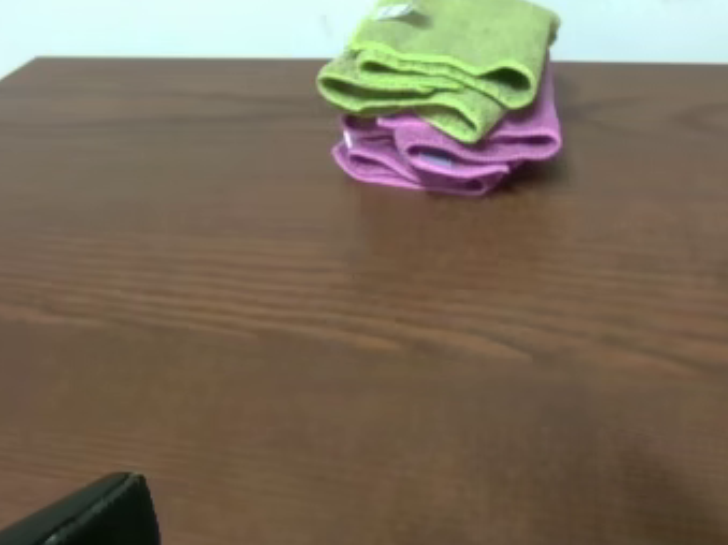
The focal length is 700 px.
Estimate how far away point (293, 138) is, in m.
0.513
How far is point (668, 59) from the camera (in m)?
0.605
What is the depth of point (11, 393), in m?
0.327
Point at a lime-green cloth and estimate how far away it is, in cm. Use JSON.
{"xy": [447, 61], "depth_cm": 38.8}
